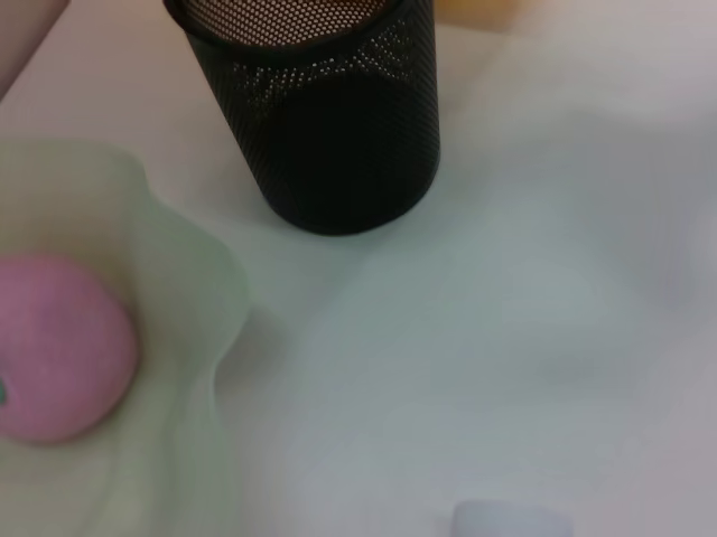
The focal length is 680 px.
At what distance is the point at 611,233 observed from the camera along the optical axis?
0.255 m

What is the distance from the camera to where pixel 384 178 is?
0.805 ft

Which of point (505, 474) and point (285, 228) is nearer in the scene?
point (505, 474)

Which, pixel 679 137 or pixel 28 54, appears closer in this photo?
pixel 679 137

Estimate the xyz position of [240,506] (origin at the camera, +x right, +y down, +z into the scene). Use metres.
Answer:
(-0.037, 0.079, 0.231)

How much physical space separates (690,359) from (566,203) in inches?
2.85

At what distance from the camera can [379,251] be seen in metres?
0.266

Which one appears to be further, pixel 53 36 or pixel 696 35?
pixel 53 36

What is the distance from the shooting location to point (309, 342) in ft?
0.832

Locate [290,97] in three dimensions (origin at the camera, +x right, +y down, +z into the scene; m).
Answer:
(-0.018, -0.051, 0.200)

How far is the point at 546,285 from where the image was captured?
0.819 ft

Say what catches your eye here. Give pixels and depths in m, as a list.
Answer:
- plate (168, 335): 0.246 m
- cap (510, 521): 0.215 m
- peach (56, 347): 0.220 m
- pen holder (318, 113): 0.207 m

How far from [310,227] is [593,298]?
0.108 m

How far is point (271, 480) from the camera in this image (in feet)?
0.763

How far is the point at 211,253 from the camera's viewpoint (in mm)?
222

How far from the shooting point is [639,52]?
292 millimetres

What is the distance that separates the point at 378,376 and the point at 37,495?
12.6cm

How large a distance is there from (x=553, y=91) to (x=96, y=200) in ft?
0.619
